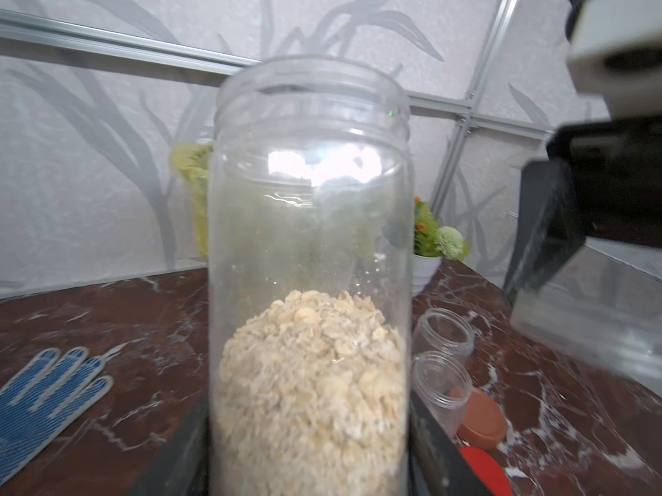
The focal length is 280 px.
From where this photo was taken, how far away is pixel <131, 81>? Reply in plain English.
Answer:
Pixel <131, 81> has a depth from the camera of 0.439 m.
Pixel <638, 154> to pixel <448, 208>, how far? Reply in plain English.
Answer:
The straight-line distance between pixel <638, 154> and pixel <448, 208> is 0.846 m.
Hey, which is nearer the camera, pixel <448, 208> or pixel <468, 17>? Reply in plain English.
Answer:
Measured from the camera, the closer of pixel <448, 208> and pixel <468, 17> is pixel <468, 17>.
